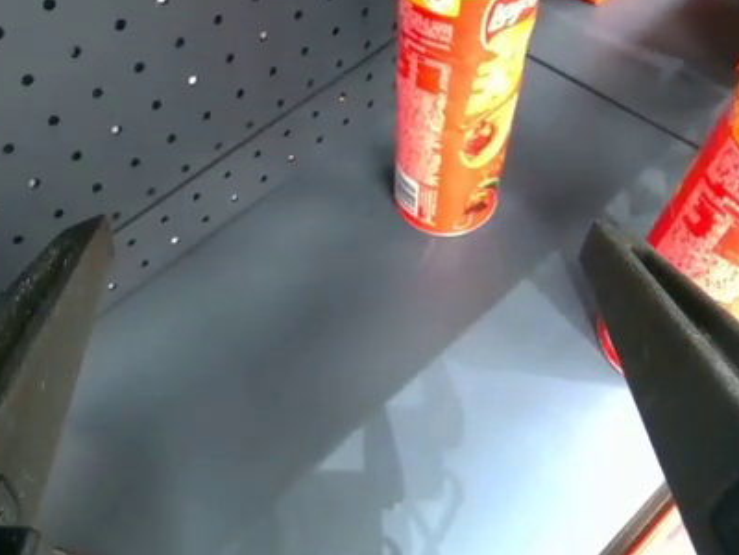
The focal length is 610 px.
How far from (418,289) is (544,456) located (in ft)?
0.375

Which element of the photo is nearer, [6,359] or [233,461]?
[6,359]

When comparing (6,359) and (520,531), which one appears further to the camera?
(520,531)

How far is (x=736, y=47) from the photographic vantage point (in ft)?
1.633

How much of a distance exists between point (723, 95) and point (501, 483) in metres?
0.340

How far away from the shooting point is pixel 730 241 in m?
0.232

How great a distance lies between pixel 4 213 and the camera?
0.841 feet

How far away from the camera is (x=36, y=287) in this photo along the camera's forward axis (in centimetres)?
9.7

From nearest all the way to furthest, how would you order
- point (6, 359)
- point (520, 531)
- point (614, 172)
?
point (6, 359) → point (520, 531) → point (614, 172)

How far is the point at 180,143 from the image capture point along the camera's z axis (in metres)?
0.314

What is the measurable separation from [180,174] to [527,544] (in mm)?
257

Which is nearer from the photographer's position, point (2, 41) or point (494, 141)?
point (2, 41)

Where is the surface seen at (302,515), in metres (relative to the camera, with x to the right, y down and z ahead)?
(-0.034, 0.117, 0.297)

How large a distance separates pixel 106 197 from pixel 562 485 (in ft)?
0.881

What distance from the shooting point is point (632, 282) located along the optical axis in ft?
0.357

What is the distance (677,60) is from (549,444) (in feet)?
1.094

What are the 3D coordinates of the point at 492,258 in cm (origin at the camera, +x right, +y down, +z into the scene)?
(7.4, -1.2, 38.5)

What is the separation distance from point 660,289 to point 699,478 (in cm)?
2.9

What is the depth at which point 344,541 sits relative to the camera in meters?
0.291

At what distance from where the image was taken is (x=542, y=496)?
1.005ft

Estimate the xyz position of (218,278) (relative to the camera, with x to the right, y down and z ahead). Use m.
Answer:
(-0.094, 0.001, 0.370)

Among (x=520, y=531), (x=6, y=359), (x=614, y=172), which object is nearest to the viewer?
(x=6, y=359)

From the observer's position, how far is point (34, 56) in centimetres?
22.8
